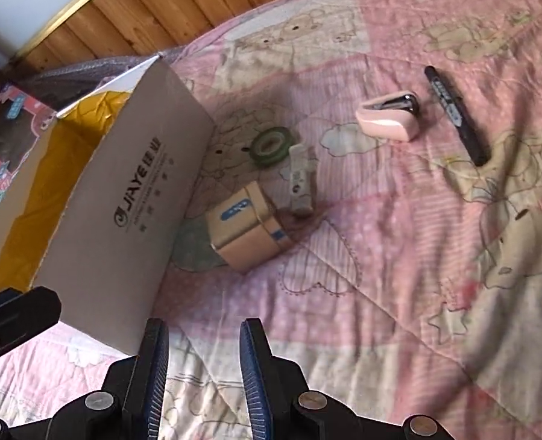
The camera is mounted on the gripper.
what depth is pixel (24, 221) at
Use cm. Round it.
I'd say 42 cm.
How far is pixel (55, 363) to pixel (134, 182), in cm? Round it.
It's about 23 cm.
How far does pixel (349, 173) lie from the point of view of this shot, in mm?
Pixel (349, 173) sits about 316 mm away.
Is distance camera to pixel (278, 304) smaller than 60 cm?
Yep
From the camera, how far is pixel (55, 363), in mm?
About 339 mm.
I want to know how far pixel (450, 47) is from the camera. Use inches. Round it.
Approximately 14 in.
